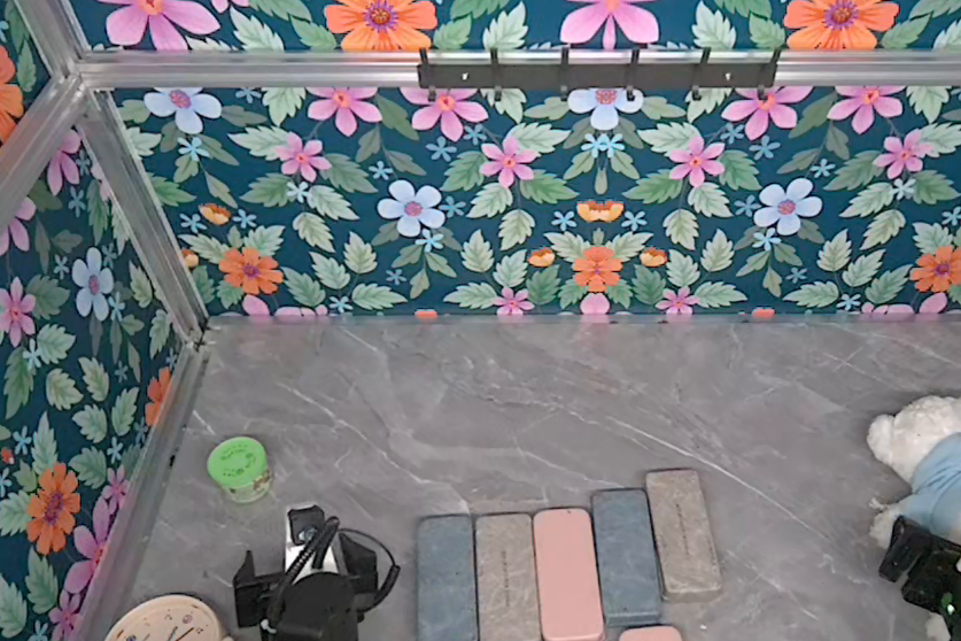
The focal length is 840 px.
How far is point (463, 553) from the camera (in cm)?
94.9
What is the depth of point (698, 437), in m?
1.095
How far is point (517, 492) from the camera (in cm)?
104.9
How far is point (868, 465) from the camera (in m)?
1.059
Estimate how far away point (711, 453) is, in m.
1.078
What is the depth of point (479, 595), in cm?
92.2
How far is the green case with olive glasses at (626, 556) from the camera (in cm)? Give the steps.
Endpoints: (616, 487), (635, 625)
True size ≈ 16.5 cm
Size in the image = sqrt((635 - 616)^2 + (625 - 487)^2) = 139 px
Distance = focal length * true size / size in the image = 840 * 16.5 / 139 = 99.7 cm
